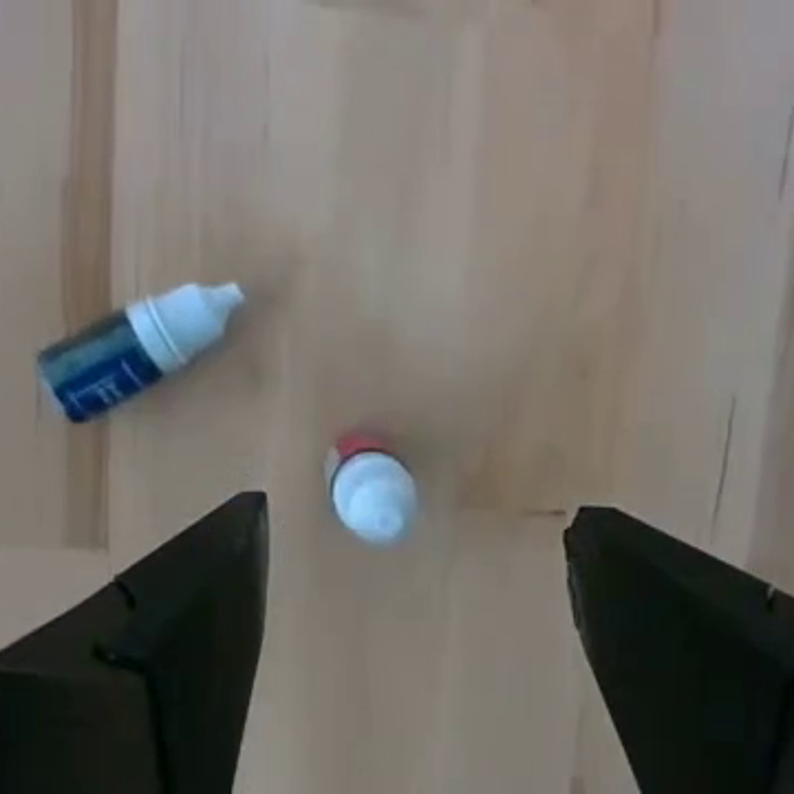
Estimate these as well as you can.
How much more must the gripper move forward for its fingers to be level with the white cap?
Options: 2.3 centimeters | 3.9 centimeters
3.9 centimeters
Tell me the sideways distance I'd have to cover to line up with the white cap. Give it in centimeters.
left 0.8 centimeters
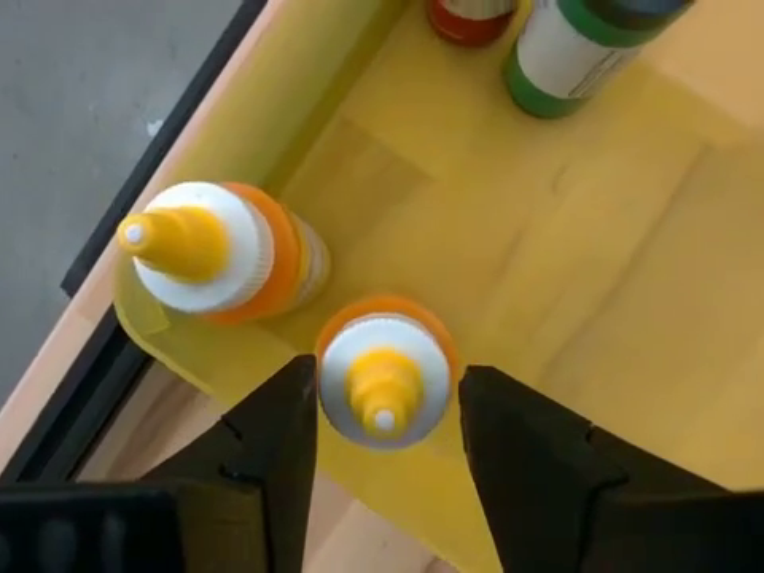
How much more must the gripper move forward for its fingers to be level with the yellow tray at (599, 272)?
Options: 8.8 centimeters | 18.4 centimeters
8.8 centimeters
Tell me the sideways distance I'd have to cover to line up with the yellow tray at (599, 272).
Options: right 8.4 centimeters | left 8.4 centimeters
right 8.4 centimeters
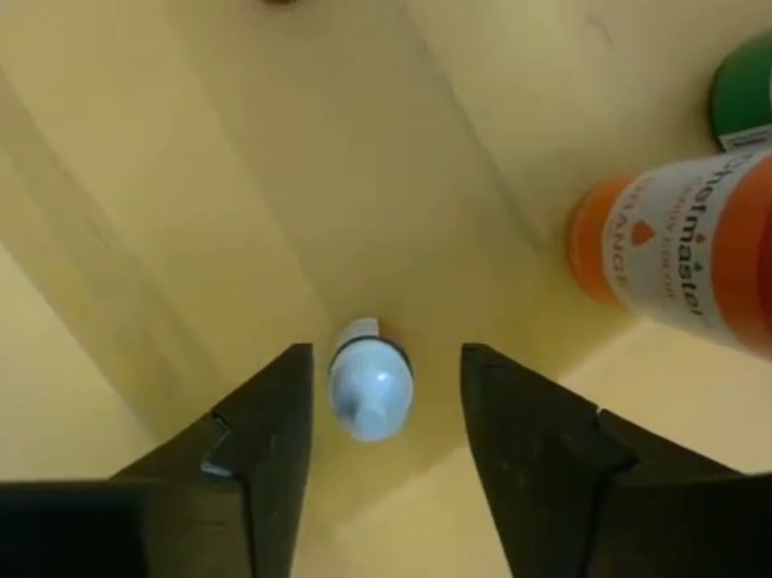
Tell me the sideways distance I'd have to cover to line up with the small bottle. Give it in centimeters.
left 0.6 centimeters
